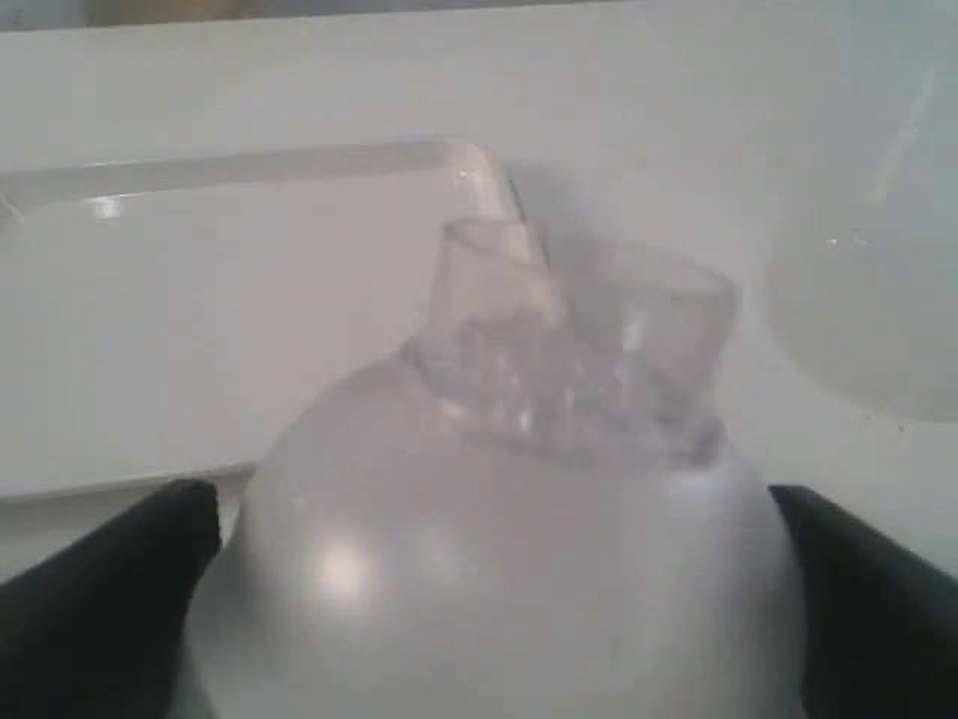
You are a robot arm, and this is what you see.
Horizontally, the white tray near (151,331) is offset from the gripper to the left.
The distance from the fingertips to the frosted plastic cup near (876,270) is 23 centimeters.
Depth-wise, along the approach, the white tray near (151,331) lies in front of the fingers by 15 centimeters.
